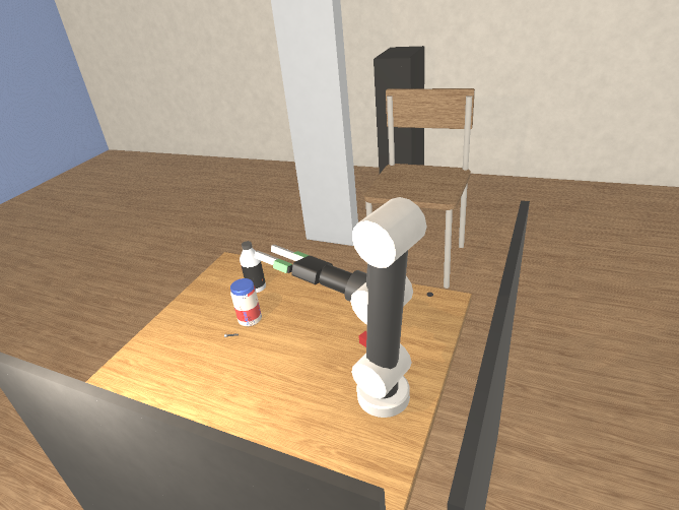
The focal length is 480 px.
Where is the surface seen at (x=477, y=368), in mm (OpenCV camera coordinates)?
(548, 452, 1941)

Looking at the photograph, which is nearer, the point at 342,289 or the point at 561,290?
the point at 342,289

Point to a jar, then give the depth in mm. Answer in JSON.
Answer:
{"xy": [246, 302], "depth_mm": 1292}

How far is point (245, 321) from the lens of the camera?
4.355 feet

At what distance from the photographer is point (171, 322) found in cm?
138.9

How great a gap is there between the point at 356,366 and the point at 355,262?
5.398ft

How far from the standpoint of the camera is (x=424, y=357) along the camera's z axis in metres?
1.190

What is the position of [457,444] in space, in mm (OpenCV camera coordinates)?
(401, 648, 1662)

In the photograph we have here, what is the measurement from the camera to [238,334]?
130.9cm

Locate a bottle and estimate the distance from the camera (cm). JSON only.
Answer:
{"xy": [252, 266], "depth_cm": 142.4}

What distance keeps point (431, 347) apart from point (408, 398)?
189 mm

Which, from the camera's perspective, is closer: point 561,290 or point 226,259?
point 226,259

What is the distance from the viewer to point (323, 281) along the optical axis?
103.5 cm

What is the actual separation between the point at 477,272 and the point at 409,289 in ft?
5.182

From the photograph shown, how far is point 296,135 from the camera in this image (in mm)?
2540

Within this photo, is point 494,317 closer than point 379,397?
Yes

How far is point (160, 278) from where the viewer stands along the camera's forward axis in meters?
2.690

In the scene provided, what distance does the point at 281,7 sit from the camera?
220.5 cm

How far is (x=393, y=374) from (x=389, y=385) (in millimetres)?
24
